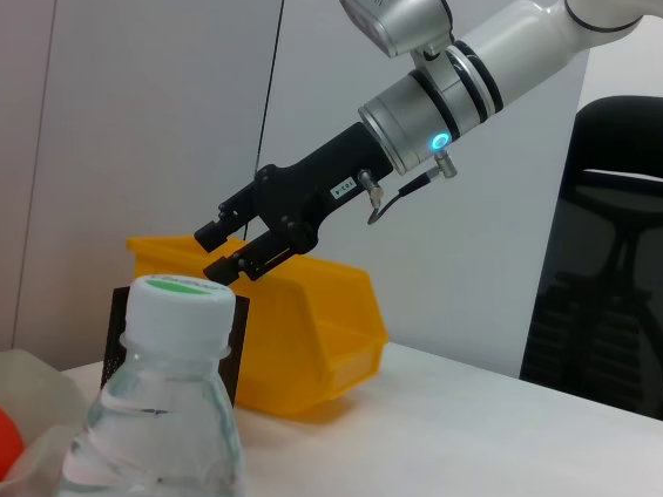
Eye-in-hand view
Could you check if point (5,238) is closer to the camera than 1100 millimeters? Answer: yes
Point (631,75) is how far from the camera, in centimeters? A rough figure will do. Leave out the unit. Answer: 177
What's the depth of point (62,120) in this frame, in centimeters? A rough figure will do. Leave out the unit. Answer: 63
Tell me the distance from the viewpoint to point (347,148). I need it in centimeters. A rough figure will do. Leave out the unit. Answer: 48
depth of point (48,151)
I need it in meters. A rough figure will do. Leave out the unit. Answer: 0.62
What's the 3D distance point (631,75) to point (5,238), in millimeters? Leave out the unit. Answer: 1599
